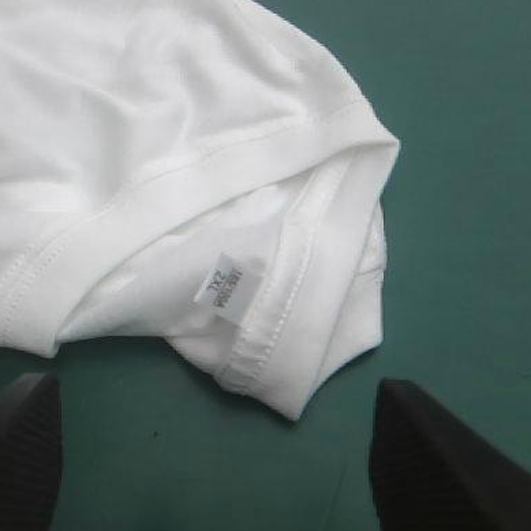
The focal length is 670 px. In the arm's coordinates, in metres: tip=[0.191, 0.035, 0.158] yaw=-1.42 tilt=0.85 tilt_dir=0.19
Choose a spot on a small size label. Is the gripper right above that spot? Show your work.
Small size label: pixel (230, 285)
Going straight down, the gripper lands at: (222, 492)
Gap right in the picture ~ 0.002 m
Gap up in the picture ~ 0.047 m
Picture right, in the arm's axes = (cos(yaw), sin(yaw)) = (cos(-1.42), sin(-1.42)) = (0.150, -0.989)
Picture up, in the arm's axes = (-sin(yaw), cos(yaw)) = (0.989, 0.150)
Move = gap right * picture right + gap up * picture up = 0.002 * (0.150, -0.989) + 0.047 * (0.989, 0.150) = (0.047, 0.005) m
Target = tip + move = (0.191, 0.035) + (0.047, 0.005) = (0.238, 0.040) m
Distance to move = sqrt(0.047**2 + 0.005**2) = 0.047 m
Lined up (within 0.02 m)? 0.047 >= 0.02, so no
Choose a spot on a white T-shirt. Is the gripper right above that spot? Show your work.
White T-shirt: pixel (29, 142)
Going straight down, the gripper lands at: (222, 492)
Gap right in the picture ~ -0.068 m
Gap up in the picture ~ 0.112 m
Picture right, in the arm's axes = (cos(yaw), sin(yaw)) = (cos(-1.42), sin(-1.42)) = (0.150, -0.989)
Picture up, in the arm's axes = (-sin(yaw), cos(yaw)) = (0.989, 0.150)
Move = gap right * picture right + gap up * picture up = -0.068 * (0.150, -0.989) + 0.112 * (0.989, 0.150) = (0.101, 0.084) m
Target = tip + move = (0.191, 0.035) + (0.101, 0.084) = (0.292, 0.119) m
Distance to move = sqrt(0.101**2 + 0.084**2) = 0.131 m
Lined up (within 0.02 m)? 0.131 >= 0.02, so no
